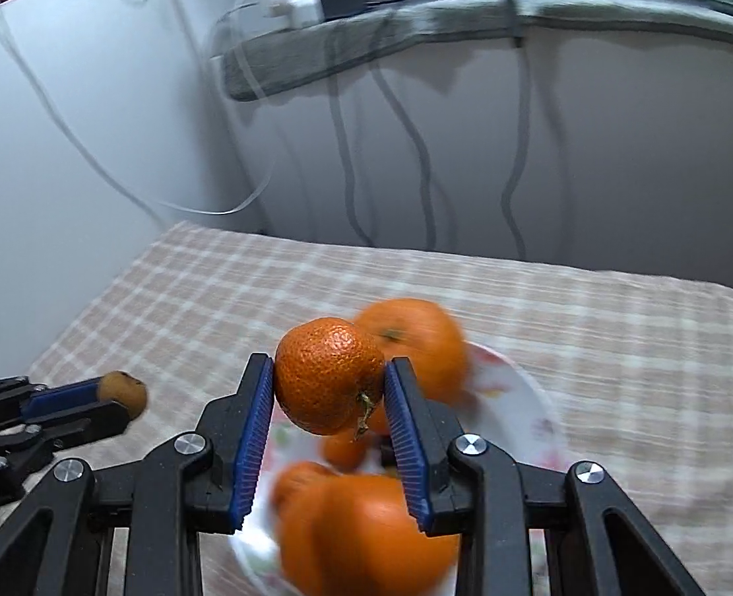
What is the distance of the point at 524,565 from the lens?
5.1 cm

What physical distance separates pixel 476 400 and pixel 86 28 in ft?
1.886

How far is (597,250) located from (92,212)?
0.646m

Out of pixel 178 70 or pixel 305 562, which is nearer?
pixel 305 562

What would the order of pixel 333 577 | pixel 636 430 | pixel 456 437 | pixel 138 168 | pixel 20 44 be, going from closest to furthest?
pixel 456 437, pixel 333 577, pixel 636 430, pixel 20 44, pixel 138 168

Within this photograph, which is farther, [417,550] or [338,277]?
[338,277]

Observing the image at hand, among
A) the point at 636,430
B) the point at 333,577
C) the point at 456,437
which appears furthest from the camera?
the point at 636,430

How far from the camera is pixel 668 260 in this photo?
0.418 m

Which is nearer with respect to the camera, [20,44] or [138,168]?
[20,44]

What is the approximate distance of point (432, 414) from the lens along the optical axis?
3.74 inches

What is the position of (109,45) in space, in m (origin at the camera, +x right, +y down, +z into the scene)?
(-0.326, -0.322, 0.370)

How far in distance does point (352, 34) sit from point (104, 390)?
432 millimetres

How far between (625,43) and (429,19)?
20.9cm

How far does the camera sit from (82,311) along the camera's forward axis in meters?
0.422

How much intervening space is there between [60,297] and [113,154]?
7.75 inches

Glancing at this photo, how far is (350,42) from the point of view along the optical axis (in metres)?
0.403

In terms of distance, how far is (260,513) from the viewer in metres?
0.194

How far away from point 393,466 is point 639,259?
43.1 cm

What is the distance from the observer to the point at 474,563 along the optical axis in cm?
5.4

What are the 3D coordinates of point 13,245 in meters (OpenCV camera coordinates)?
(-0.395, -0.050, 0.327)

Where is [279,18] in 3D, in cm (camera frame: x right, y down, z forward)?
(-11.1, -37.8, 44.9)

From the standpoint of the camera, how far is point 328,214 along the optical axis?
0.630 metres

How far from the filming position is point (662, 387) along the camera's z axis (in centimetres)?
21.0
